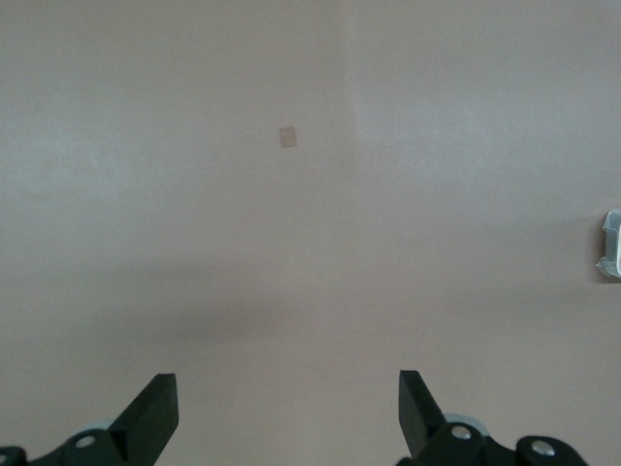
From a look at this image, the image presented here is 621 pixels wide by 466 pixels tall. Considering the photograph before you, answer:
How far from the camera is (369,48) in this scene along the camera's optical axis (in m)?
0.534

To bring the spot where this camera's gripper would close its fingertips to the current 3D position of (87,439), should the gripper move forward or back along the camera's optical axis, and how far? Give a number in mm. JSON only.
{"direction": "back", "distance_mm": 58}

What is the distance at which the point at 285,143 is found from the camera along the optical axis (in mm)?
548

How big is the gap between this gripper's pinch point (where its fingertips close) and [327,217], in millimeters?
406

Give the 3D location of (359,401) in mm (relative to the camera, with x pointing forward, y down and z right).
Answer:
(587, 257, 72)

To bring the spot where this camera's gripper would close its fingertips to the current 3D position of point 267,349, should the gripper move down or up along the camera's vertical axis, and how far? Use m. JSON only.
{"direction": "down", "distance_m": 0.110}

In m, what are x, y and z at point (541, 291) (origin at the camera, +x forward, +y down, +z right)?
(0.571, 0.084, 0.350)

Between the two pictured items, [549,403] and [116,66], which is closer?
[116,66]

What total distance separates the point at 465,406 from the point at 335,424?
20.7 cm

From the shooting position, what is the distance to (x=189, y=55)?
1.755ft

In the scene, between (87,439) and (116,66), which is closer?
(87,439)

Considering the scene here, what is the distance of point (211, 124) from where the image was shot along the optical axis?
1.787 ft

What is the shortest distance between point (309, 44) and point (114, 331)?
0.518 meters

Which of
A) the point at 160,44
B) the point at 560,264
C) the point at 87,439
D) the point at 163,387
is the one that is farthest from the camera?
the point at 560,264

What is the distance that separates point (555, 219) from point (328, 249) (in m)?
0.344

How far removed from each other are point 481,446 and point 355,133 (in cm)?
49.3

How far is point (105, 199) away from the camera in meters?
0.555

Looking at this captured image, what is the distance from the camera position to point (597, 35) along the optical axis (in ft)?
1.749

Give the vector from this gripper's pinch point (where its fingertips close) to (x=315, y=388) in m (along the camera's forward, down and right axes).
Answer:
(0.420, 0.174, 0.014)

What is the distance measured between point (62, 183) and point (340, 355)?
490 mm

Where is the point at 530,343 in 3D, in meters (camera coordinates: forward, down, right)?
(0.579, 0.165, 0.336)

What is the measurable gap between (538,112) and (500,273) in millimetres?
243

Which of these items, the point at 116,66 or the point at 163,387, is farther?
the point at 116,66

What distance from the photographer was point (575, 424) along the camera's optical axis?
59.2 centimetres

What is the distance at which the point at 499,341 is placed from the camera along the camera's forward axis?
57.9 centimetres

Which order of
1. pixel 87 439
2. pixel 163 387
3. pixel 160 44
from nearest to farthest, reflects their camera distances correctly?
1. pixel 87 439
2. pixel 163 387
3. pixel 160 44

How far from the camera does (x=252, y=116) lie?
0.544 m
